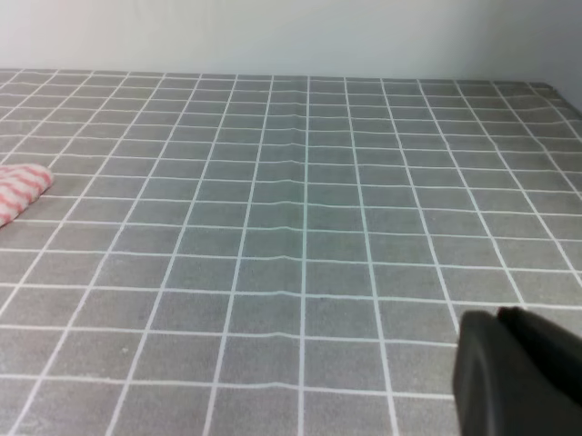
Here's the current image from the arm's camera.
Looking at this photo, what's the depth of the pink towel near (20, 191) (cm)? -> roughly 43.7 centimeters
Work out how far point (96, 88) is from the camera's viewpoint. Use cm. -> roughly 67.9 centimeters
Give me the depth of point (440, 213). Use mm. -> roughly 448 millimeters
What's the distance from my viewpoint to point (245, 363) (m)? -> roughly 0.310 meters
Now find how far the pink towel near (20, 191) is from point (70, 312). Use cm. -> roughly 14.5 centimeters
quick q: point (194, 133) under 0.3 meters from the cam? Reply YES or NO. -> NO
